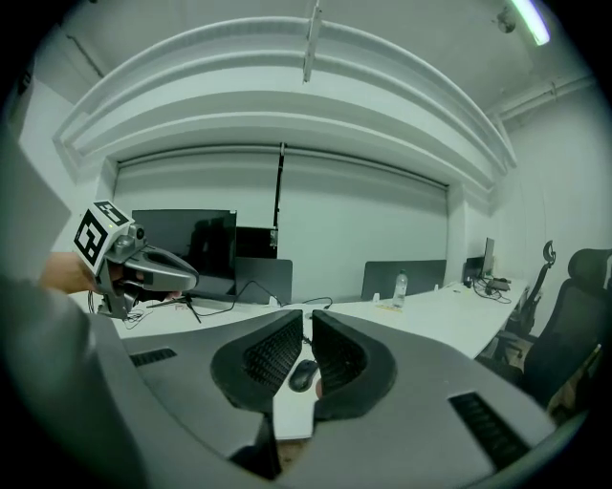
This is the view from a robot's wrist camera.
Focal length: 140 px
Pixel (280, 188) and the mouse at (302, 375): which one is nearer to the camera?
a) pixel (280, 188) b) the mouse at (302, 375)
b
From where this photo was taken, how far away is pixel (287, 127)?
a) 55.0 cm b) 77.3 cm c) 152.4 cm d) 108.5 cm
b
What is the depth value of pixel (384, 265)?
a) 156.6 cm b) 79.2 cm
b
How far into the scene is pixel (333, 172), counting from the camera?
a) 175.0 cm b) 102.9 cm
b
